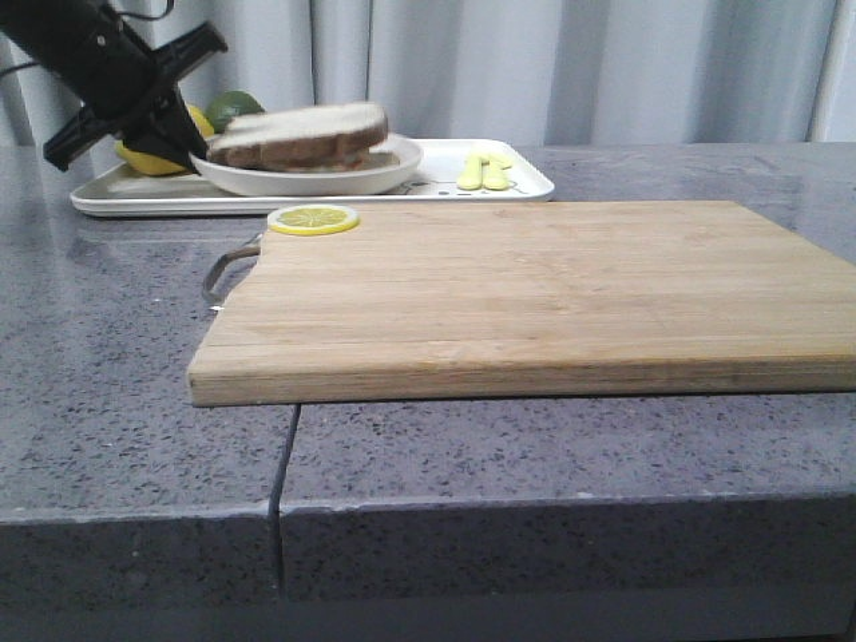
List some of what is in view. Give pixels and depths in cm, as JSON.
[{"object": "yellow plastic fork", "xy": [468, 179], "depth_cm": 56.3}]
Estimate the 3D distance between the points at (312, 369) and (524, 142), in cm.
63.0
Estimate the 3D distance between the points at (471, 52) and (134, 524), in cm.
74.7
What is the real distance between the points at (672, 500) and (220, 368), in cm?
16.7
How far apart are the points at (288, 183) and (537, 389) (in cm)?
29.8
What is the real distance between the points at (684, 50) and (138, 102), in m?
0.62
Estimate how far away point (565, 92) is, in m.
0.81
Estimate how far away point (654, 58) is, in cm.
80.5
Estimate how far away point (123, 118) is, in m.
0.48
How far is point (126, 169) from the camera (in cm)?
59.9
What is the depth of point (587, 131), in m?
0.88
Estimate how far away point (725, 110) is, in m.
0.88
